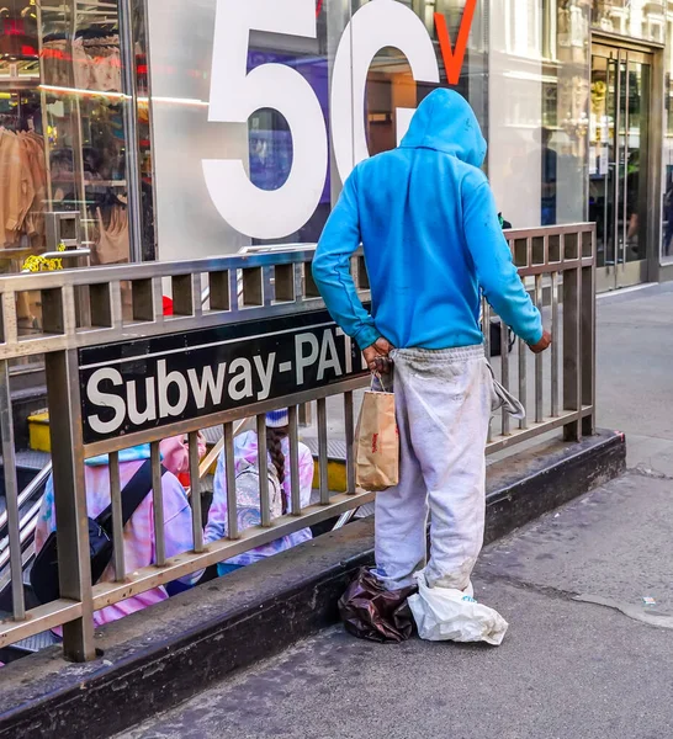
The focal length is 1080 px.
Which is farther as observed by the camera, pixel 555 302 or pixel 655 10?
pixel 655 10

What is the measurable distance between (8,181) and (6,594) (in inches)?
136

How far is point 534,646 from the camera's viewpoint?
3.52 meters

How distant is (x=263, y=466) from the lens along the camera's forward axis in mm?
3578

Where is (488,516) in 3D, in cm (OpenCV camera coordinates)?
(63, 61, 445)

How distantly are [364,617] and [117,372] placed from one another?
121 cm

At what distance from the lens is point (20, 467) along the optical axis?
544 cm

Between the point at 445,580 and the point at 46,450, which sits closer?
the point at 445,580

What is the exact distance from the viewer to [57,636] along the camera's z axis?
3.77 meters

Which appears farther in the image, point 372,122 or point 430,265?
point 372,122

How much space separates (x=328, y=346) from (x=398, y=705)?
1264 millimetres

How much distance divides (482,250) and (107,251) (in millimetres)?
4383

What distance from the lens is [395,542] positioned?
359 centimetres

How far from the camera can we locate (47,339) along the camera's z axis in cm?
276

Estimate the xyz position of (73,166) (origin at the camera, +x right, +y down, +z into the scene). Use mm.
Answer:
(-1723, -1327, 7059)

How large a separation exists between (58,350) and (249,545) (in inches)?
40.6

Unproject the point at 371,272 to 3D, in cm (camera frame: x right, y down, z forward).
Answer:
(12, -32, 356)

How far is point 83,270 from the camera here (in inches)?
111

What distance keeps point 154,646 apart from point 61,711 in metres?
0.35

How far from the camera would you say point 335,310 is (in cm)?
346

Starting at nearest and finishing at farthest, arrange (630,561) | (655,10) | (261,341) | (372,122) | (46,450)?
(261,341) → (630,561) → (46,450) → (372,122) → (655,10)

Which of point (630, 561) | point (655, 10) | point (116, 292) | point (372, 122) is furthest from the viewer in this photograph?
point (655, 10)

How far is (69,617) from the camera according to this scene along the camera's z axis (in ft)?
9.44
